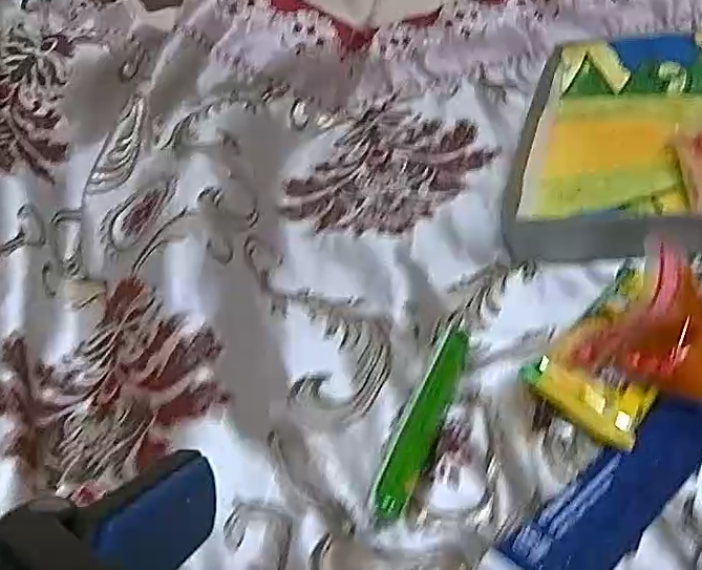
[request] Which is nearer to us in this shot, the surface at (394, 515) or the surface at (598, 102)?
[reply] The surface at (394, 515), by the look of it.
[request] Which is nearer to us in this shot, the surface at (127, 51) or the surface at (331, 370)?
[reply] The surface at (331, 370), by the look of it.
[request] Which is nearer to us in this shot, the surface at (13, 500) or the surface at (439, 278)?
[reply] The surface at (13, 500), by the look of it.
[request] Camera distance of the surface at (351, 430)?
[reply] Roughly 380 mm.
